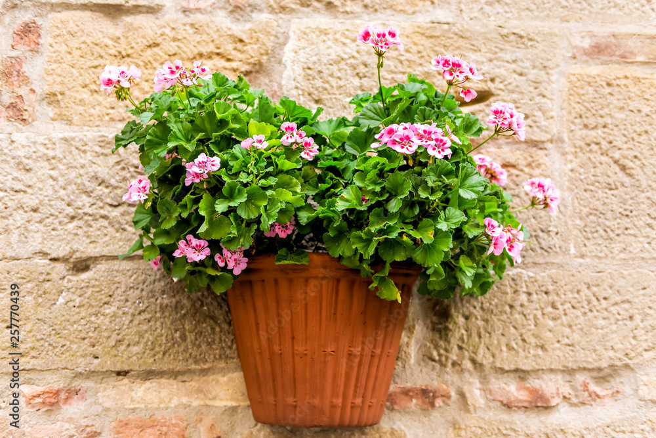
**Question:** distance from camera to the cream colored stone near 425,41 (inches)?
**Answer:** From the look of it, the cream colored stone near 425,41 is 50.1 in from the camera.

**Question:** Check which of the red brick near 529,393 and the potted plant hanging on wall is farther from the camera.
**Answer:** Checking the red brick near 529,393 against the potted plant hanging on wall, the farther from the camera turns out to be the red brick.

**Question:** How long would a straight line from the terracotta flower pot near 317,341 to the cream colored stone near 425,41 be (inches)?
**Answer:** distance from the terracotta flower pot near 317,341 to the cream colored stone near 425,41 is roughly 21.8 in

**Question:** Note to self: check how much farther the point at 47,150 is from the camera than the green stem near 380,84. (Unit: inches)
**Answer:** The difference in camera distance, the point at 47,150 minus the green stem near 380,84, is 6.3 in.

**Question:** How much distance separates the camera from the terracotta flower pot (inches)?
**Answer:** The estimated depth of the terracotta flower pot from the camera is 40.6 in.

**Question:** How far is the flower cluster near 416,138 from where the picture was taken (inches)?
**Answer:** The distance between the lens and the flower cluster near 416,138 is 38.3 in.

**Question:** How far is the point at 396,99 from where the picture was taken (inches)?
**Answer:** The z-distance from the camera to the point at 396,99 is 41.0 in.

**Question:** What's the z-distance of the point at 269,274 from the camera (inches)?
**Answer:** The picture puts the point at 269,274 at a depth of 40.2 in.

